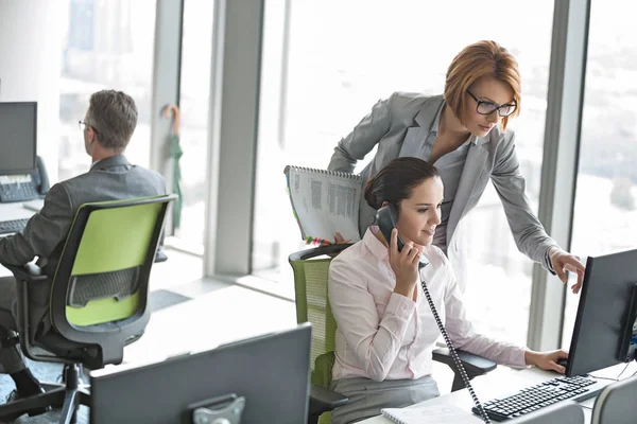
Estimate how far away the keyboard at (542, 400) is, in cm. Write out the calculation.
Opposite edges: (485, 411), (600, 382)
Physical span ≈ 29.7 cm
Span in pixels = sqrt((600 - 485)^2 + (411 - 382)^2) = 119 px
Focal length ≈ 920 px
Depth = focal length * physical span / span in pixels = 920 * 29.7 / 119 = 229.6 cm
